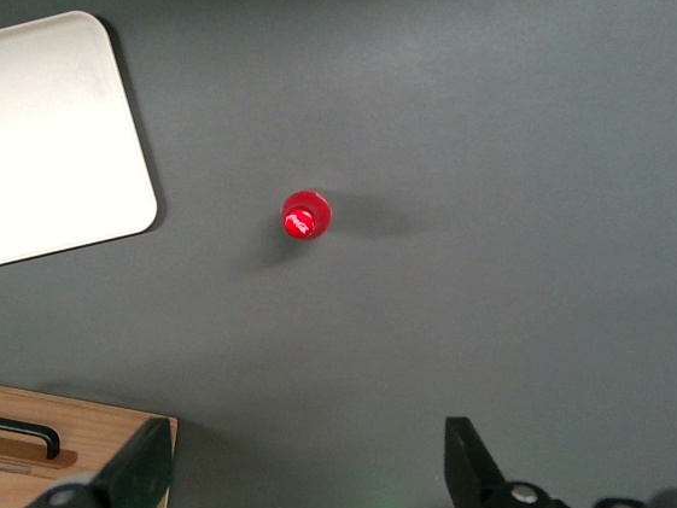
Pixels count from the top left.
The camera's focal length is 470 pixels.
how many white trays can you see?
there's one white tray.
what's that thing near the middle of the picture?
it's a red bottle with a red cap, seen from above.
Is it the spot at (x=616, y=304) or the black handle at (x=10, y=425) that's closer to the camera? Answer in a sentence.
Comparing the spot at (x=616, y=304) and the black handle at (x=10, y=425), the smaller distance from the camera belongs to the black handle at (x=10, y=425).
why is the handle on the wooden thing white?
it's actually black.
